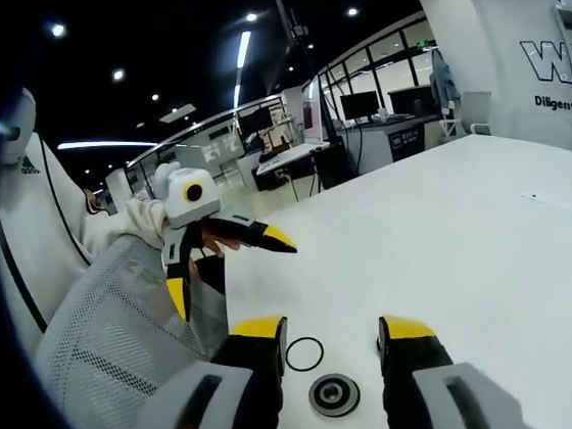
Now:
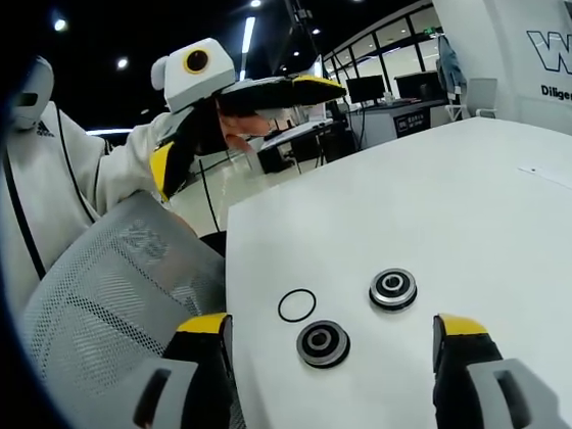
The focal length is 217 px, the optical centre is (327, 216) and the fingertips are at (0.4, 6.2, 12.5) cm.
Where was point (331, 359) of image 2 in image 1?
[343, 410]
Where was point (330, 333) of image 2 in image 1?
[341, 386]
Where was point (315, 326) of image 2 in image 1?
[325, 379]
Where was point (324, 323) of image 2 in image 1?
[334, 376]
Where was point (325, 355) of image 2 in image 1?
[337, 408]
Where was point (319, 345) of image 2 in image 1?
[331, 399]
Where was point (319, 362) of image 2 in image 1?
[332, 412]
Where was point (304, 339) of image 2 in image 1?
[316, 392]
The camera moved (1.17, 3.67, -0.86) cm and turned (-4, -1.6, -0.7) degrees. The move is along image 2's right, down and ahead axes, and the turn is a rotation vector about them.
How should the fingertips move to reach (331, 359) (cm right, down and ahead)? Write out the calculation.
Match in image 1: (343, 410)
Lens distortion: too large to triangulate
Depth ≈ 13.6 cm
Right of the camera ≈ 0.2 cm
Down from the camera ≈ 10.6 cm
Offset = (right, down, depth) - fingertips = (0.2, 10.6, 13.6) - (0.4, 6.2, 12.5) = (-0.2, 4.4, 1.1) cm
Between the fingers? no
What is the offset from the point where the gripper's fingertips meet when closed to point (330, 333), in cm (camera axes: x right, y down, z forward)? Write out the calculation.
Match in image 1: (341, 386)
Lens distortion: too large to triangulate
Depth ≈ 15.3 cm
Right of the camera ≈ 0.2 cm
Down from the camera ≈ 9.2 cm
Offset = (right, down, depth) - fingertips = (0.2, 9.2, 15.3) - (0.4, 6.2, 12.5) = (-0.2, 3.0, 2.8) cm
Between the fingers? no
